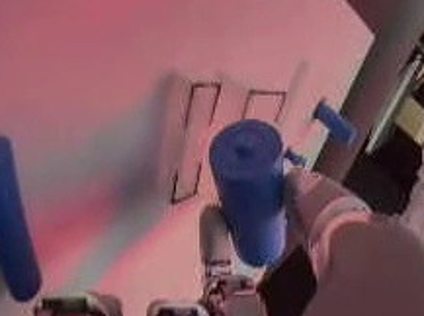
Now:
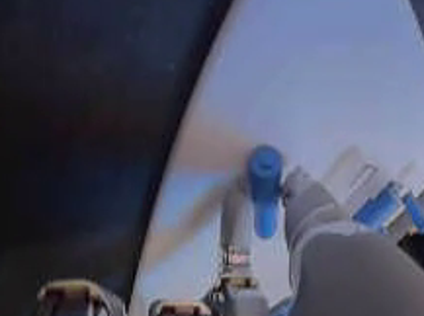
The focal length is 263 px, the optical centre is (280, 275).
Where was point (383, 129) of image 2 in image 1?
[214, 30]
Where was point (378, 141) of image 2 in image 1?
[214, 50]
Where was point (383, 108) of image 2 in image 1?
[188, 0]
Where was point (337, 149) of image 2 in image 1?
[140, 91]
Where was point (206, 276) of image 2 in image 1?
out of view
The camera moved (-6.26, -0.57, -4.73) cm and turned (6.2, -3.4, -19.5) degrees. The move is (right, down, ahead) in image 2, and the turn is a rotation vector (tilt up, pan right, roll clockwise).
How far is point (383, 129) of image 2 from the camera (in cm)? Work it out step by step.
Match in image 1: (214, 30)
Lens distortion: too large to triangulate
Depth by eye ~ 15.6 cm
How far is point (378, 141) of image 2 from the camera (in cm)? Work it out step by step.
Match in image 1: (214, 50)
Lens distortion: too large to triangulate
Depth by eye ~ 16.3 cm
